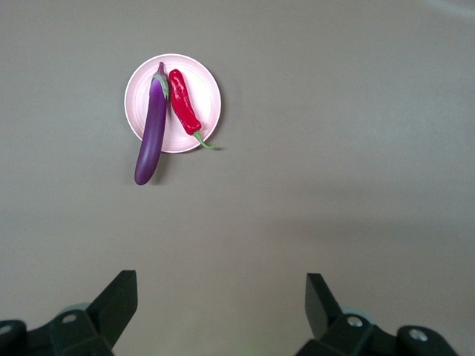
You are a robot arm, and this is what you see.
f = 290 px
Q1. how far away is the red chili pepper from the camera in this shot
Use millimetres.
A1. 580 millimeters.

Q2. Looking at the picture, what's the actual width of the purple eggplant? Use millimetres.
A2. 36 millimeters.

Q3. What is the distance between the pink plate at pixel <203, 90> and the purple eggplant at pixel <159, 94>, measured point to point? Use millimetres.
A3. 92 millimeters.

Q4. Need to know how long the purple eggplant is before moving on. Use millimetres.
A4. 231 millimeters.

